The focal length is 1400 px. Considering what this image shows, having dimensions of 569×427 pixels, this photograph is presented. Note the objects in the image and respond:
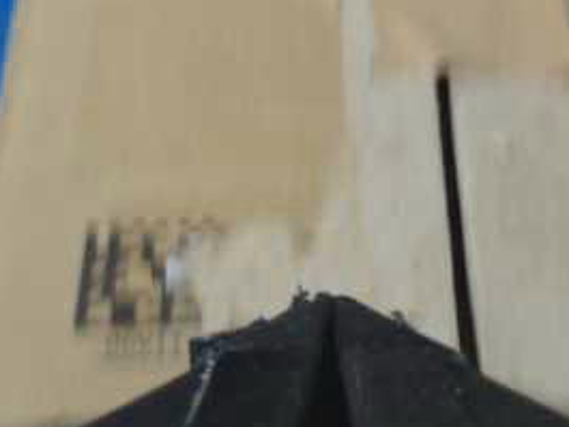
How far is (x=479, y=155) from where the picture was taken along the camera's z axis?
12.30 inches

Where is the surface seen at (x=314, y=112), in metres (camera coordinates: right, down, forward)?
(0.007, -0.023, 0.325)

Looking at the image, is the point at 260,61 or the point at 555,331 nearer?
the point at 555,331

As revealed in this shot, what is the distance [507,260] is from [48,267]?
96 mm

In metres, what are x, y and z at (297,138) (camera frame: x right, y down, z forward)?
(0.003, -0.017, 0.319)

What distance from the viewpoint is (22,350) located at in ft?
0.906

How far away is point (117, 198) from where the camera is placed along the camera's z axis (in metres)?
0.307

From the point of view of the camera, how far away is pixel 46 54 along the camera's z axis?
13.42 inches

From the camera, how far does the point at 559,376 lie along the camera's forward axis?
0.883ft

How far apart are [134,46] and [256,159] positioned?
51mm

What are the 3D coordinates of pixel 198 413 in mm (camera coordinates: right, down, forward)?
(-7, 17, 118)

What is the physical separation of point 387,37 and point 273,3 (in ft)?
0.106

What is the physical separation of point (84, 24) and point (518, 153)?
0.113 m

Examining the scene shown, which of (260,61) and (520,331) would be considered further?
(260,61)

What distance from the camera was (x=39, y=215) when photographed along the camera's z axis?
0.303 m

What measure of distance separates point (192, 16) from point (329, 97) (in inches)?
1.85

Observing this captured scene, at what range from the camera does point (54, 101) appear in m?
0.329

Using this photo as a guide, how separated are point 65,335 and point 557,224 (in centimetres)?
10.6

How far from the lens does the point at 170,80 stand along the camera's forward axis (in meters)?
0.335

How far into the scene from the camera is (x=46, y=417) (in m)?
0.265

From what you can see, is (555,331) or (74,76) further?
(74,76)
